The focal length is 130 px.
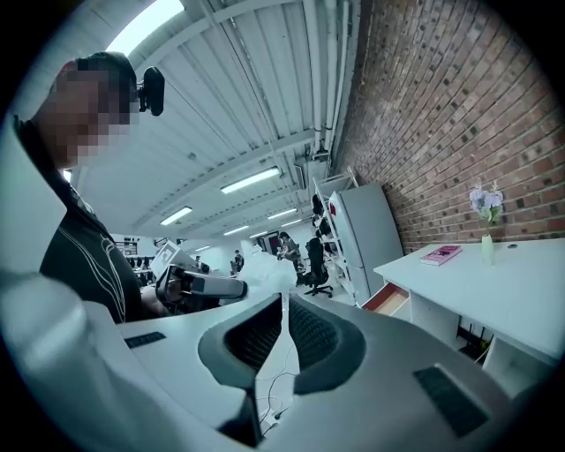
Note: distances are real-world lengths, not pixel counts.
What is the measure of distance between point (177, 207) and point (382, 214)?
13.813 feet

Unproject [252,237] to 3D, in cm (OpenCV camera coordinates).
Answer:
(-98.0, 34.6, 423.4)

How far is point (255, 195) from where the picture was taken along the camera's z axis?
157.51 inches

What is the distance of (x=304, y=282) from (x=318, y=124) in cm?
260.9

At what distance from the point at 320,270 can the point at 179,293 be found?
2.428m

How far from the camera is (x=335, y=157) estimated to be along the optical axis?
250.0 cm

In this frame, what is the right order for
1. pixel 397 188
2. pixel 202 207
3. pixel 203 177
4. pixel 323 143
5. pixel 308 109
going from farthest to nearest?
pixel 202 207 > pixel 203 177 > pixel 323 143 > pixel 308 109 > pixel 397 188

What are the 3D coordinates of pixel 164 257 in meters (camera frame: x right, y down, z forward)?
(-0.217, 0.057, 0.194)

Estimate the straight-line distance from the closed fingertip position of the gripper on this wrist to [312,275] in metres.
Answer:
2.406

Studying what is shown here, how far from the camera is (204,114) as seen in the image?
4.227 ft

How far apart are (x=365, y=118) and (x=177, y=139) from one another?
99.72 inches

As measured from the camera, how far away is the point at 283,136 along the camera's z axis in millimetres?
2145

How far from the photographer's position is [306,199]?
13.238 feet

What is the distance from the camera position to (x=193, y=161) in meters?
2.001

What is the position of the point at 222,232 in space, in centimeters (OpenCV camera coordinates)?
(-199.7, 20.5, 412.4)

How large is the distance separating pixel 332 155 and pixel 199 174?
282.2 cm

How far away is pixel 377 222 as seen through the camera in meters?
1.268

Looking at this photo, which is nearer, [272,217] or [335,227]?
[335,227]

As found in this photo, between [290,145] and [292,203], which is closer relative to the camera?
[290,145]

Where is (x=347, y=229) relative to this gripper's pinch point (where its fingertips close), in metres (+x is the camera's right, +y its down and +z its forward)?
(0.701, -0.014, 1.255)

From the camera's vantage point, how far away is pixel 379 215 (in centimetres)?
127.2

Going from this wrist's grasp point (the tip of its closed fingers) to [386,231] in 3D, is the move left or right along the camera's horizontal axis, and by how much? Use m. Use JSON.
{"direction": "right", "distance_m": 1.124}

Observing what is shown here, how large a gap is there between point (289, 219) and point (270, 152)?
2.266 m

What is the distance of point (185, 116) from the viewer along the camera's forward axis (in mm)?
1201

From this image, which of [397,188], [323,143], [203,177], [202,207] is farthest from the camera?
[202,207]

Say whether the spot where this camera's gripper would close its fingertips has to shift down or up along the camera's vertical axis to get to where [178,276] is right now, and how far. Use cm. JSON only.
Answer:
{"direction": "down", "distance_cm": 3.1}

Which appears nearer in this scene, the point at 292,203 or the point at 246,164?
the point at 246,164
